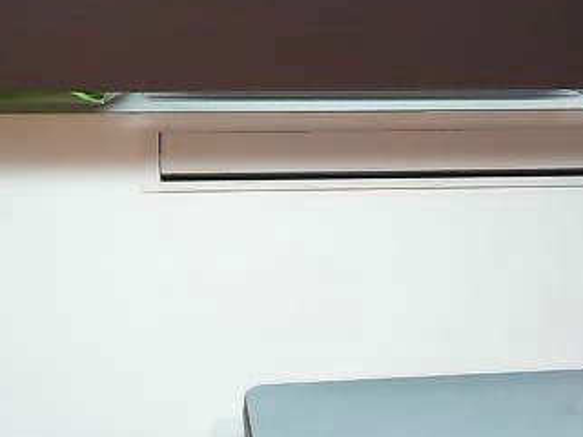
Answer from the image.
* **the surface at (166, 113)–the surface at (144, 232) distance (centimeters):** 20.7
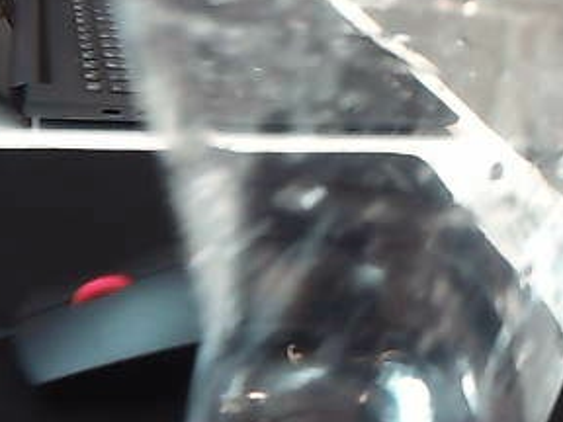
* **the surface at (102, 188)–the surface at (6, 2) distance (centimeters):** 25.5
